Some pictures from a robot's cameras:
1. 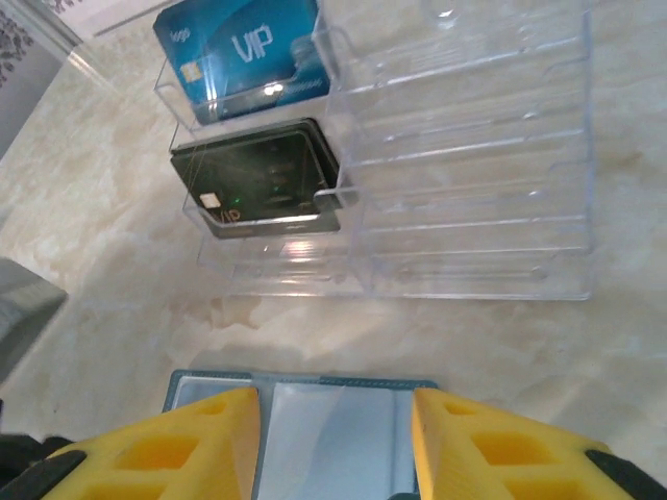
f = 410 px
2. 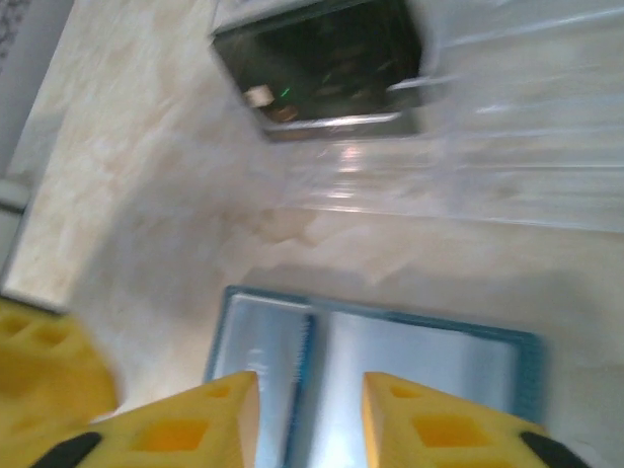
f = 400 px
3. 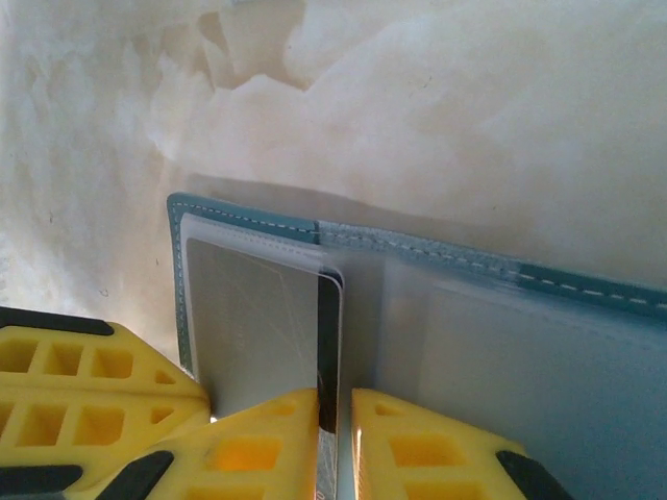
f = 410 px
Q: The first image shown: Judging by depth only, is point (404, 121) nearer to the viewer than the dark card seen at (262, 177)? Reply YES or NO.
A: NO
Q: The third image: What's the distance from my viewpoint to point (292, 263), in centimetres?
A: 9.8 cm from the camera.
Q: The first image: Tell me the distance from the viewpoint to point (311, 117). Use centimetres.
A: Looks like 17.9 cm.
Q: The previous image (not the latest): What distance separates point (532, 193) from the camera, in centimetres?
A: 15.3 cm, roughly.
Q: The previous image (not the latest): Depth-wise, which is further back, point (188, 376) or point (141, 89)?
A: Point (141, 89), it's more distant.
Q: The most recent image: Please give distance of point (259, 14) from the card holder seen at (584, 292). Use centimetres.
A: roughly 9.6 cm
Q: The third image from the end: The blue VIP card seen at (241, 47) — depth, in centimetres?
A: About 19.4 cm from the camera.
